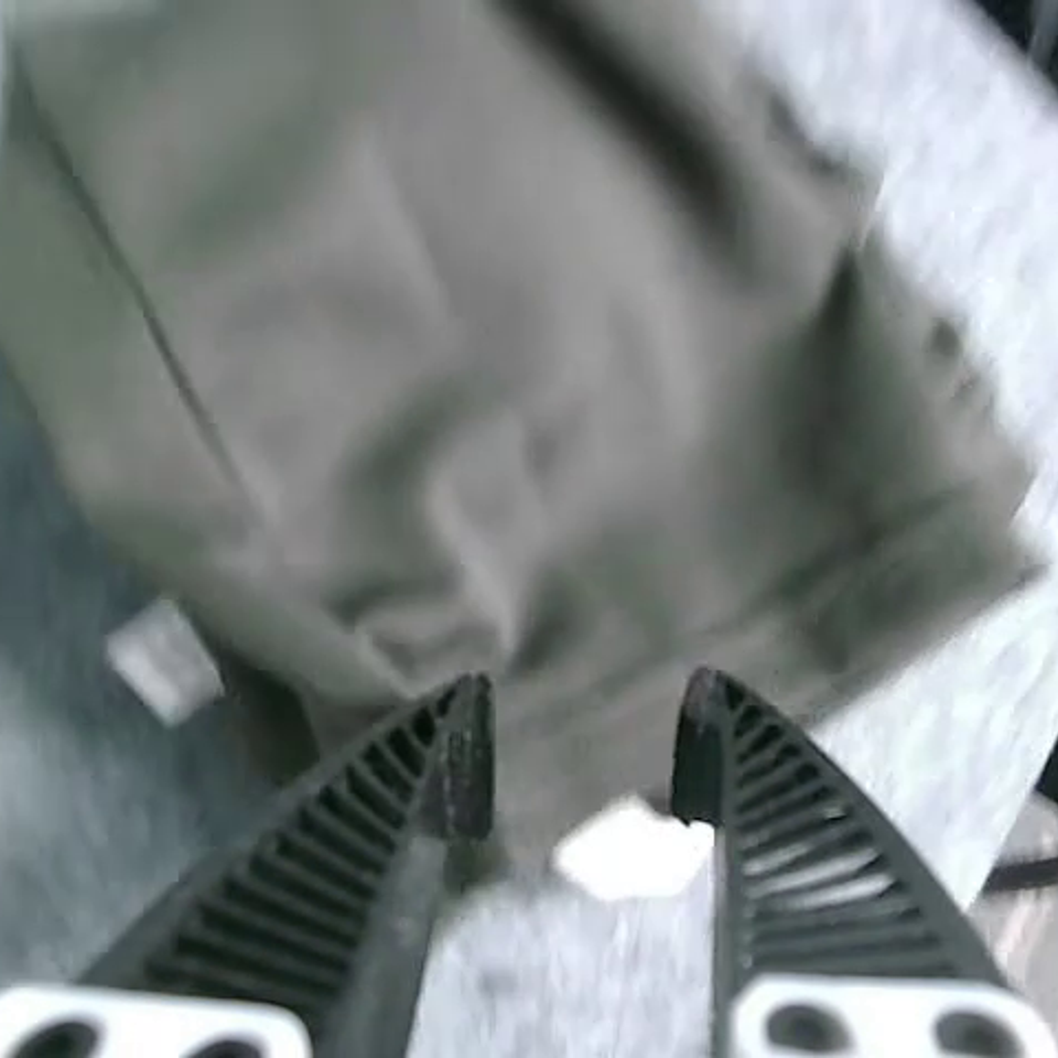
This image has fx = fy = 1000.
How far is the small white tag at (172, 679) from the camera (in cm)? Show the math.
True size ≈ 2.0 cm
Edge pixels: (132, 619), (195, 712)
Apparent size = √((195 - 132)² + (712 - 619)²) = 112 px
Distance = focal length · true size / apparent size = 1000 · 2.0 / 112 = 17.9 cm
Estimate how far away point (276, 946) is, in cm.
8.4
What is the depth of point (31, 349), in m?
0.17
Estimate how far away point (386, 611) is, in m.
0.18
